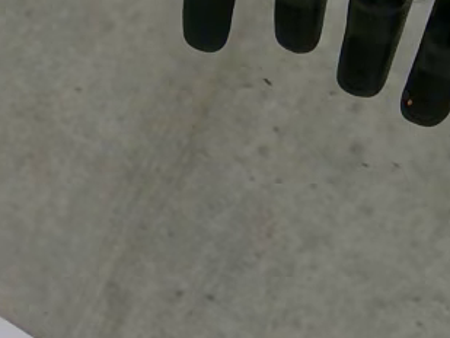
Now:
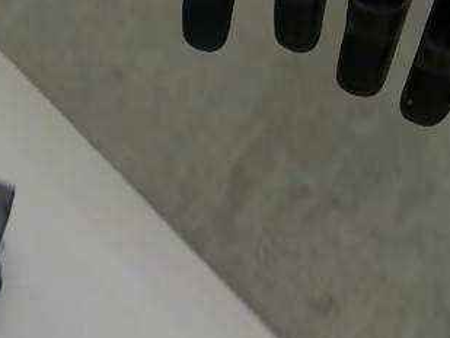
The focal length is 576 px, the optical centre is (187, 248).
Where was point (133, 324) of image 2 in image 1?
out of view
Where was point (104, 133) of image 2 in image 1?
out of view
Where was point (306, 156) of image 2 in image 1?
[172, 260]
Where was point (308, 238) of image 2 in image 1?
[194, 336]
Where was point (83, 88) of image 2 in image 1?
out of view
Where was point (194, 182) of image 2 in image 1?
[73, 307]
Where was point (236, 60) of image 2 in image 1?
[83, 182]
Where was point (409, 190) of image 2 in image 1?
[272, 272]
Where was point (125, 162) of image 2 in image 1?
out of view
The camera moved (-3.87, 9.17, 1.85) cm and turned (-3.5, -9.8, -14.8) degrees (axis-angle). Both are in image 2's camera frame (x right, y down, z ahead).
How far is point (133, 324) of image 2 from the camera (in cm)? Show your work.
Match in image 1: out of view, so can't triangulate
Depth by eye ≈ 56.7 cm
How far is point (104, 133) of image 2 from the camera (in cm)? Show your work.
Match in image 1: out of view, so can't triangulate
Depth by eye ≈ 80.8 cm
